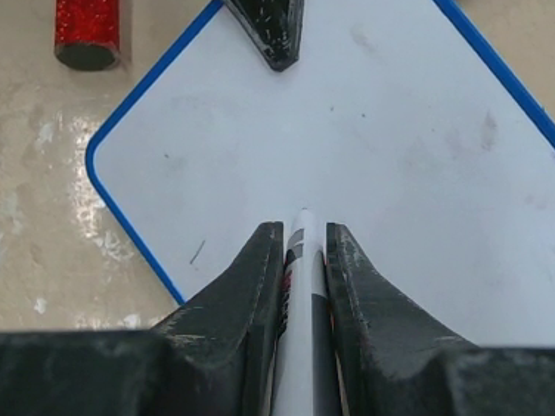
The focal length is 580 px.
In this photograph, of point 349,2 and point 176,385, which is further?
point 349,2

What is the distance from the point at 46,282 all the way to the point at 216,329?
11.67 inches

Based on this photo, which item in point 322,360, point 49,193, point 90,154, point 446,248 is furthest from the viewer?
point 49,193

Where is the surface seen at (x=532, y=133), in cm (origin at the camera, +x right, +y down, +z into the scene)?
(10.0, -2.9, 22.2)

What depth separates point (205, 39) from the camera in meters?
0.276

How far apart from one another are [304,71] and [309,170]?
45mm

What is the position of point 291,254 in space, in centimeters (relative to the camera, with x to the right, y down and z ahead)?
(0.4, 1.1, 14.1)

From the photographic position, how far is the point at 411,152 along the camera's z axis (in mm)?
246

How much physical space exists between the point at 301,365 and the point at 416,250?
0.558 feet

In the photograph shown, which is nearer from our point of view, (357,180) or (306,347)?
(306,347)

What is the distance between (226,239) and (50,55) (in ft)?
0.652

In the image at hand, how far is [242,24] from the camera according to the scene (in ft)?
0.839

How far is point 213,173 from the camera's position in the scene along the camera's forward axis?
11.43 inches

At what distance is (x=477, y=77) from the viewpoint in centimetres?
22.5

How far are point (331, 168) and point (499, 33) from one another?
0.786ft

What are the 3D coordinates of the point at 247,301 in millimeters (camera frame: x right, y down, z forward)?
(-5, 15, 99)

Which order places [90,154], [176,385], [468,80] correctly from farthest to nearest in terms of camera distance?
[90,154], [468,80], [176,385]

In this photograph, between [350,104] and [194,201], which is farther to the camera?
[194,201]

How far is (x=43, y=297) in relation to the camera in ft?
1.152

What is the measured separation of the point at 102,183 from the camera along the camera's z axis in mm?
326

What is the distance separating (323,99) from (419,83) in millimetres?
44

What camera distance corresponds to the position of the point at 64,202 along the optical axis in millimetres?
367

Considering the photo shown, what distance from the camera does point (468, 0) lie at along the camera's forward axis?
0.426m
